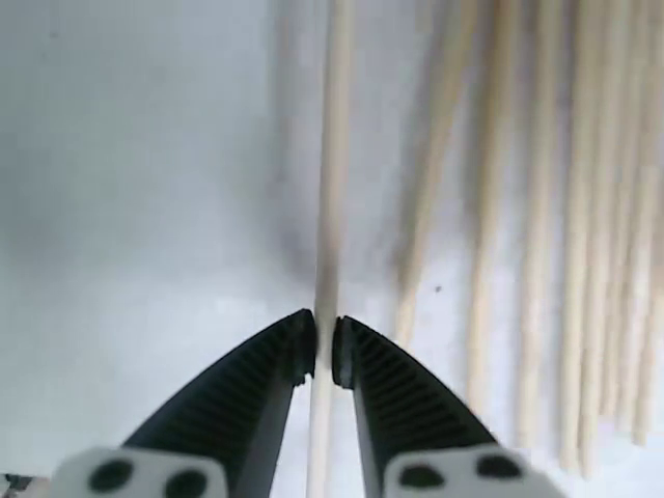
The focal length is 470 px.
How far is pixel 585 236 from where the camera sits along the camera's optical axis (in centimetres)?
12.8

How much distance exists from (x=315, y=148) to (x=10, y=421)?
123mm

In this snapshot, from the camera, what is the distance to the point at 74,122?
0.368ft

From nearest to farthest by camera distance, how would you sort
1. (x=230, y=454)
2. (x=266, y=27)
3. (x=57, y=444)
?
(x=230, y=454)
(x=266, y=27)
(x=57, y=444)

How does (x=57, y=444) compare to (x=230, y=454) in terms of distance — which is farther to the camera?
(x=57, y=444)

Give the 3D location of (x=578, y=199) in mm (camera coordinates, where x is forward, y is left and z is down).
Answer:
(124, -63, -13)

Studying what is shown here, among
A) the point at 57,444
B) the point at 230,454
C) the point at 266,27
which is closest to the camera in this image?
the point at 230,454

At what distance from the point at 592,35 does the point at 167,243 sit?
117 mm

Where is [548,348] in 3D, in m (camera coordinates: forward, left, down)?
(0.140, -0.062, 0.029)

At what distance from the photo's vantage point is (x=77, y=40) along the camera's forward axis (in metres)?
0.106

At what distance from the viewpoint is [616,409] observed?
15.2 cm

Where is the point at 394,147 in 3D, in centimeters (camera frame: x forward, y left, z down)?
(11.9, -1.3, -2.6)

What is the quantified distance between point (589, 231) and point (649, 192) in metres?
0.019

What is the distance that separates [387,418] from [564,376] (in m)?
0.080

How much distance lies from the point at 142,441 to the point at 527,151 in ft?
0.352

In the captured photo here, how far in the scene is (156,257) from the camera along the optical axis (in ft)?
0.411

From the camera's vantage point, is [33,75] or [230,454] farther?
[33,75]

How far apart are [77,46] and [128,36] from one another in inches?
0.47

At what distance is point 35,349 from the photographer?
0.132 metres

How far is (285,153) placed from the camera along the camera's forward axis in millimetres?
118

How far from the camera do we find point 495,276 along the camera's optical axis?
0.431 feet

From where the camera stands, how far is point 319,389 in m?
0.139
